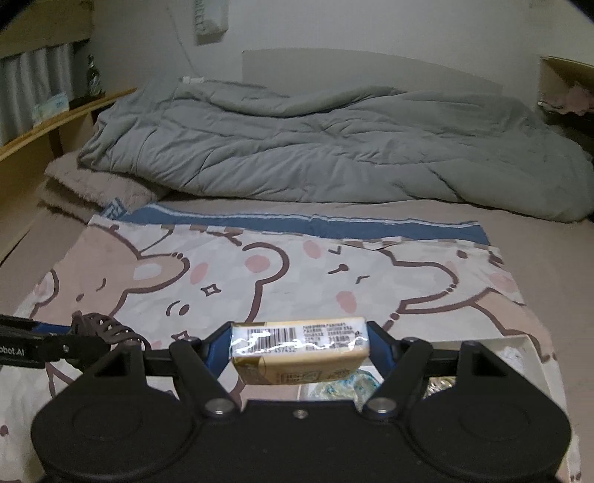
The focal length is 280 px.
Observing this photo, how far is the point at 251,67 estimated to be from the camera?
37.14 inches

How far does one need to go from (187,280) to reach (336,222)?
0.332m

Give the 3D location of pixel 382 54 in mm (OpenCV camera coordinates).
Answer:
(318, -826, 862)

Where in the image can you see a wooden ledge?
(45, 130)

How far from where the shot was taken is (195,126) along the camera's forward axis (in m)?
0.730

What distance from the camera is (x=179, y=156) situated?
64.3cm

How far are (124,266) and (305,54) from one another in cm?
100.4

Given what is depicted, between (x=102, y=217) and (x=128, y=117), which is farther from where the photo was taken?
(x=128, y=117)

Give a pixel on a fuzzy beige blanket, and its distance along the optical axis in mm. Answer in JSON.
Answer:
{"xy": [93, 186], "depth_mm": 593}

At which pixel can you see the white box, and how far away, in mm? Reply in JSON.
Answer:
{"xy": [520, 344], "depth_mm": 289}

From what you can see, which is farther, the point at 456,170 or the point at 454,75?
the point at 454,75

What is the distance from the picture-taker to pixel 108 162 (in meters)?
0.595

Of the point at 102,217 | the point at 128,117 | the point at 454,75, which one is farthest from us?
the point at 454,75

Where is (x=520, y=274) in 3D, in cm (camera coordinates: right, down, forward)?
(46.2, 3.3, 45.8)

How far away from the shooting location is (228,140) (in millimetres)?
708

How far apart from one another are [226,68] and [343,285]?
1070 millimetres

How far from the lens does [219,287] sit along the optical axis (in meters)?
0.442

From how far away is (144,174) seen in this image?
0.644m

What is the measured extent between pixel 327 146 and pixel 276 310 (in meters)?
0.497

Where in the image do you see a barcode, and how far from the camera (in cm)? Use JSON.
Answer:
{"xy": [272, 339], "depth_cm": 12.3}

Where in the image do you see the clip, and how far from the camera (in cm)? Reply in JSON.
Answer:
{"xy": [108, 329], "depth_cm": 18.5}

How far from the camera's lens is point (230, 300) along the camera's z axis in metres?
0.422
